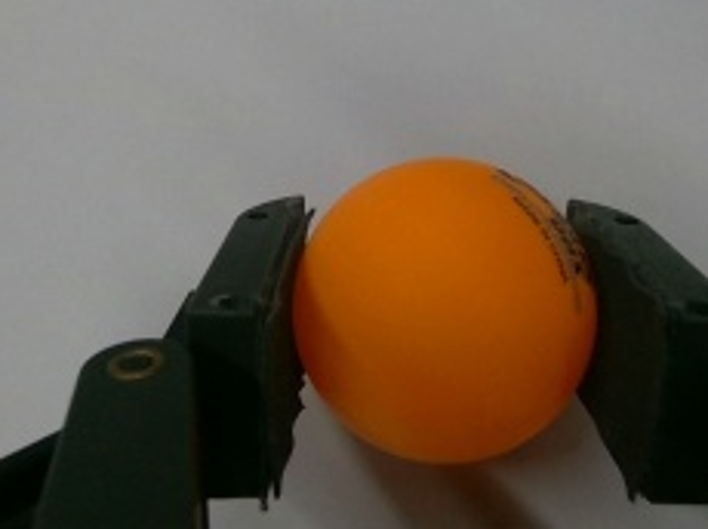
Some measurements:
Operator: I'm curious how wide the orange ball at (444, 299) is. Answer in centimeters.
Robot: 3.3cm
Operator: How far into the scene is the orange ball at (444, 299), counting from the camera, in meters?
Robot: 0.066m
